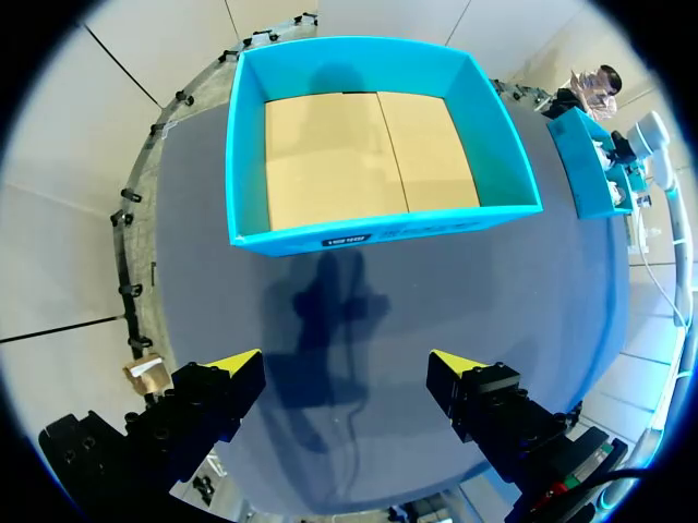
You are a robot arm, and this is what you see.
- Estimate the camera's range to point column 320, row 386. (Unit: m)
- It's 0.33 meters away.
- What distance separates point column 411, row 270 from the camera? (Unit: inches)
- It's 14 inches away.
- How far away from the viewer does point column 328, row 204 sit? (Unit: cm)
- It's roughly 34 centimeters from the lens.
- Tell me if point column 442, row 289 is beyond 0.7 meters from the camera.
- no
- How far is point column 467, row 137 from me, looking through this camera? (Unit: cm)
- Close to 33 centimeters.
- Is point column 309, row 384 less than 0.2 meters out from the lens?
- no
